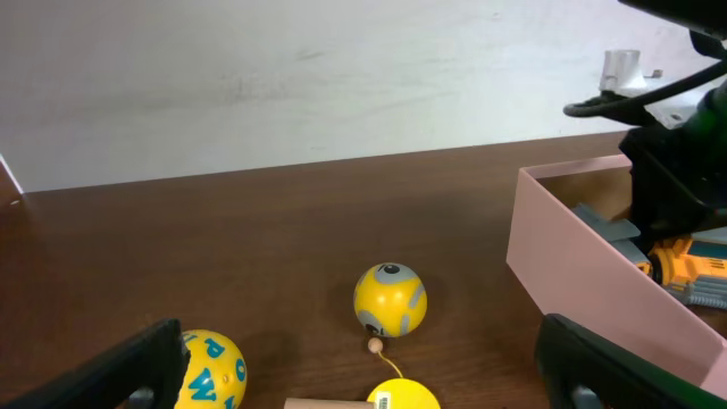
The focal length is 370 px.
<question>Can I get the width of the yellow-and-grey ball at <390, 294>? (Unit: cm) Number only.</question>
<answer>5.4</answer>
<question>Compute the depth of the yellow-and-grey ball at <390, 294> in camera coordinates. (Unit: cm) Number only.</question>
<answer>26.8</answer>
